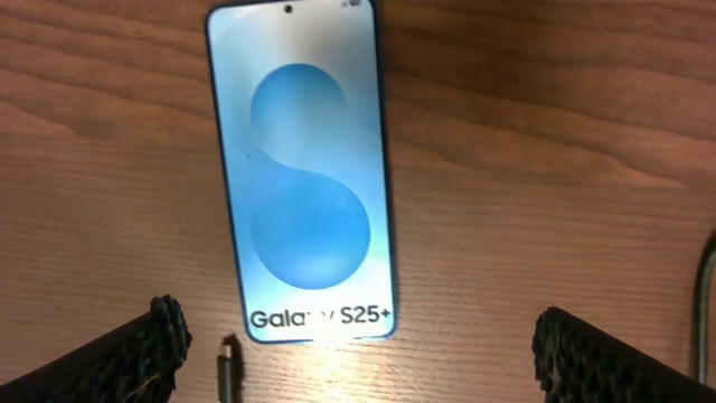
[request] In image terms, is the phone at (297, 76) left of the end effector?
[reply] Yes
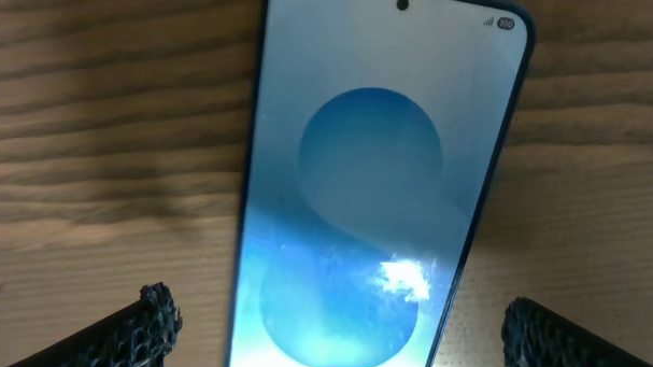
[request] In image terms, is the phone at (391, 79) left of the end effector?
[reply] No
